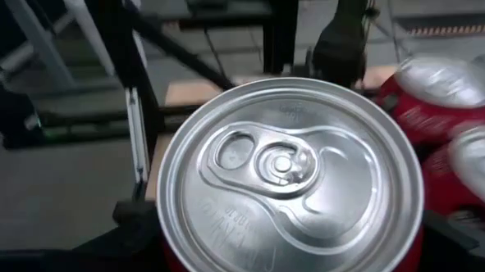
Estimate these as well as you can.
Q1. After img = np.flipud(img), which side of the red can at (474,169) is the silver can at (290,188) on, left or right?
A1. left

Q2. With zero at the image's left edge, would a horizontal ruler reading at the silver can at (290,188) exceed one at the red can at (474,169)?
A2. no

